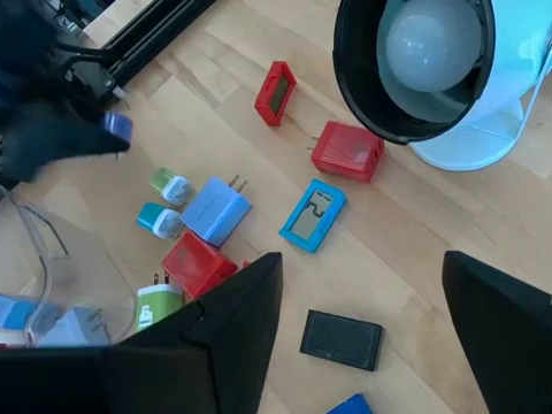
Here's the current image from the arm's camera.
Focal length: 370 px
**Question:** Depth reading at the red block near (350, 148) in centimeters?
**Answer:** Along the camera's viewing axis, the red block near (350, 148) is 34.7 centimeters out.

**Question:** How far in front of the tool tip does the blue block near (220, 206) sit along the approach axis, ignoring sideways offset in centimeters?
**Answer:** Counting only the direction the gripper points, the blue block near (220, 206) is ahead of the jaw tips by 24.5 centimeters.

**Question:** Which side would I find the blue block near (220, 206) on relative to my fingers, left or right?
**Answer:** Compared with the jaws, the blue block near (220, 206) is off to the left.

